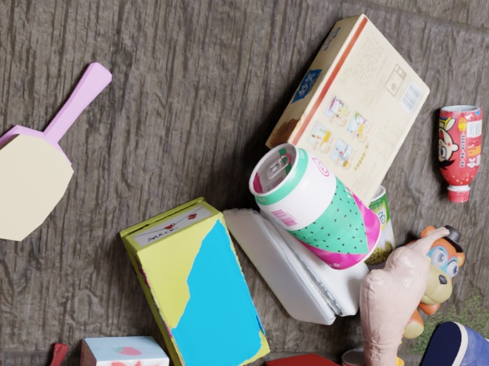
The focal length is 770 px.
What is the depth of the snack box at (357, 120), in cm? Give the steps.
Edges: (360, 14), (368, 203)
Real size ≈ 24.5 cm
Size in the image = √((368 − 360)² + (203 − 14)²) = 189 px
Depth = focal length × real size / size in the image = 770 × 24.5 / 189 = 99.8 cm
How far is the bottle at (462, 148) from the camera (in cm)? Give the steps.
Edges: (459, 104), (459, 202)
Real size ≈ 14.3 cm
Size in the image = 202 − 104 = 98 px
Depth = focal length × real size / size in the image = 770 × 14.3 / 98 = 112.4 cm
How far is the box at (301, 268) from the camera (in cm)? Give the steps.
Edges: (222, 212), (361, 280)
Real size ≈ 20.6 cm
Size in the image = √((361 − 222)² + (280 − 212)²) = 155 px
Depth = focal length × real size / size in the image = 770 × 20.6 / 155 = 102.3 cm
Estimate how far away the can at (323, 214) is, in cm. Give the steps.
Edges: (259, 160), (372, 252)
Real size ≈ 17.5 cm
Size in the image = √((372 − 259)² + (252 − 160)²) = 146 px
Depth = focal length × real size / size in the image = 770 × 17.5 / 146 = 92.3 cm
